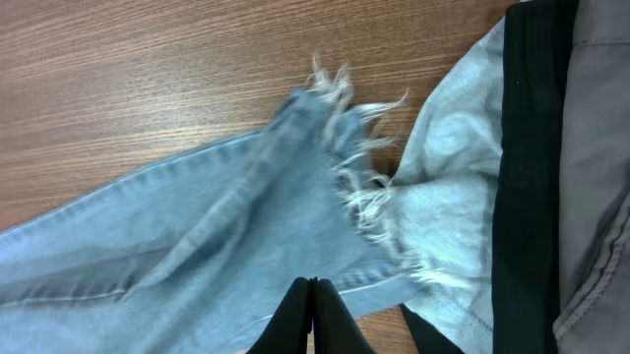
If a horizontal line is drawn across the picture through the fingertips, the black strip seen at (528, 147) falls above it.
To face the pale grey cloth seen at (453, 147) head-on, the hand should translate 75 mm to the right and 14 mm up.
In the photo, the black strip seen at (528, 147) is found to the right of the gripper.
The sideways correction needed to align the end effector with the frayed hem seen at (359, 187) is 28 mm to the right.
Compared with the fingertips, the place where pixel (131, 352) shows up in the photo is lower.
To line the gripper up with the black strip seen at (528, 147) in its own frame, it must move 21 mm up.
